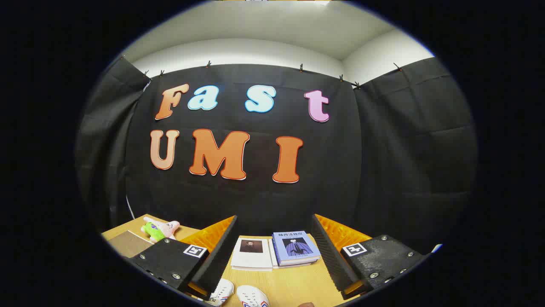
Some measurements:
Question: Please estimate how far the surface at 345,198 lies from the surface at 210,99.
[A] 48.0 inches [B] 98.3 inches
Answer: A

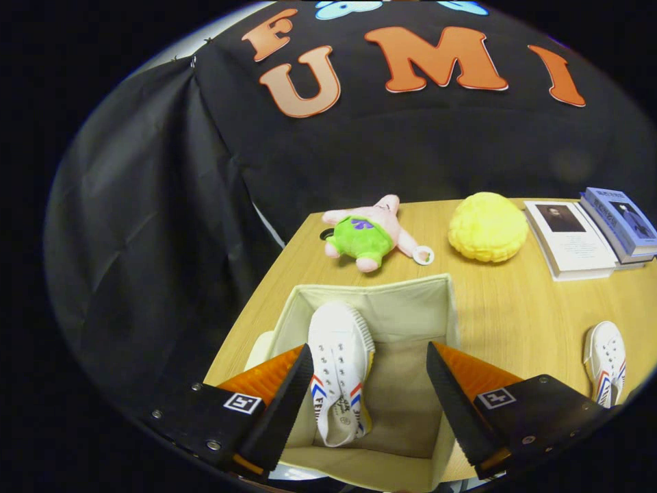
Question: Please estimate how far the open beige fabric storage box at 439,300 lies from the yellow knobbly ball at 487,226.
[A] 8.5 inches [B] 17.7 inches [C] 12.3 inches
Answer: A

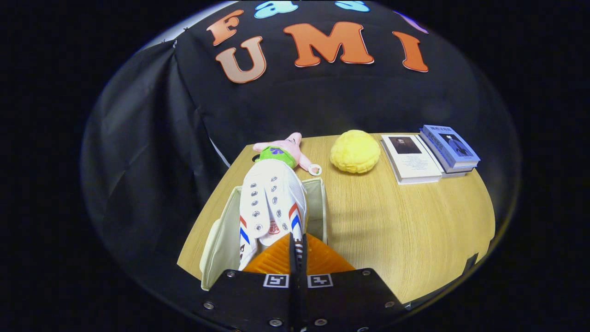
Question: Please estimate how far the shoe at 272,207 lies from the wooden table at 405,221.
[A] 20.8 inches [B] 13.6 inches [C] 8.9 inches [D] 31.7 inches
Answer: B

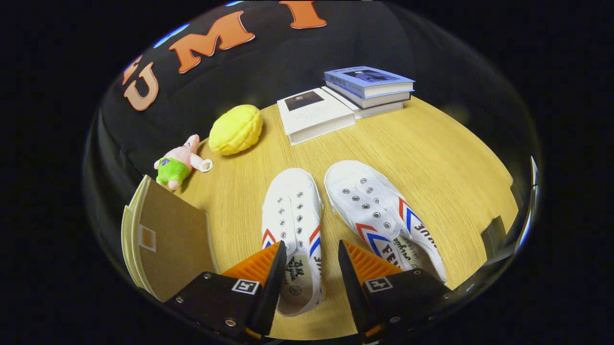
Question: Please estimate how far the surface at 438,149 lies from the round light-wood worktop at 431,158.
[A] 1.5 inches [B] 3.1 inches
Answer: A

